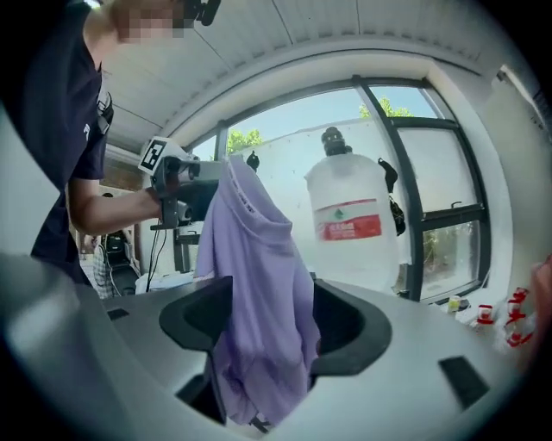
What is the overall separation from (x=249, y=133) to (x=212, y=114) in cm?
58.1

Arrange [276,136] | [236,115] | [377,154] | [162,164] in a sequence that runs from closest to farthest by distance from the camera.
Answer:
[162,164], [377,154], [276,136], [236,115]

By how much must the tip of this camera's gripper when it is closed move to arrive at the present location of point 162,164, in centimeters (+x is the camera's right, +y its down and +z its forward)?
(-15.7, -13.3, 4.3)

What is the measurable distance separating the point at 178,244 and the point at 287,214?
1.67 meters

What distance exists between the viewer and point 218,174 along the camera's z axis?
0.17 metres

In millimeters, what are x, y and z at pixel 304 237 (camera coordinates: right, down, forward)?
(247, 154, 1009)

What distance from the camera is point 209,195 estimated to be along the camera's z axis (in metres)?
0.19

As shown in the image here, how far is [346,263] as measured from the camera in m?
0.32

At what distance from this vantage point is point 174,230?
1.63 meters

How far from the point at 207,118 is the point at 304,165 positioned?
140.5cm

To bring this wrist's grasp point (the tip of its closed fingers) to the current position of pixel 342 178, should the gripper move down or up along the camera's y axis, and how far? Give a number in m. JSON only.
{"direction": "up", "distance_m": 0.165}

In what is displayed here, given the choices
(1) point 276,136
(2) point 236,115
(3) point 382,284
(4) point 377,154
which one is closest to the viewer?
(3) point 382,284

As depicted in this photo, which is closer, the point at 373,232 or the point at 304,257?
the point at 373,232

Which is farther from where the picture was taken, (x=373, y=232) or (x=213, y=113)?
(x=213, y=113)

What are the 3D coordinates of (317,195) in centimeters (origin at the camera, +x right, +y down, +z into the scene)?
(14.0, -7.3, 39.9)

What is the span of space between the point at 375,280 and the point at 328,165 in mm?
356

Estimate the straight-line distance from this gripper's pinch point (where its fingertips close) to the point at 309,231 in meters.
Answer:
0.94

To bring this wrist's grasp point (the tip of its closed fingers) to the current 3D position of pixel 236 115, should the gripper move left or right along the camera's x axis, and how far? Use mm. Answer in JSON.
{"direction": "left", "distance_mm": 459}

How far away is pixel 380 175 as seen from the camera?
0.31m

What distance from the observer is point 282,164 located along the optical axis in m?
1.13

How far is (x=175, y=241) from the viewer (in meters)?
1.62

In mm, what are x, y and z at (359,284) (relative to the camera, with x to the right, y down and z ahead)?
(234, 183, 296)

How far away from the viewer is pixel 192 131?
147.0 centimetres

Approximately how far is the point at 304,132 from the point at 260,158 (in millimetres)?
480

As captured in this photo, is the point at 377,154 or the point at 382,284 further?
the point at 377,154

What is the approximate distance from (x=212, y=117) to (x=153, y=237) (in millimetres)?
1784

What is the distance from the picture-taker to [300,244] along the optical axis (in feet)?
3.35
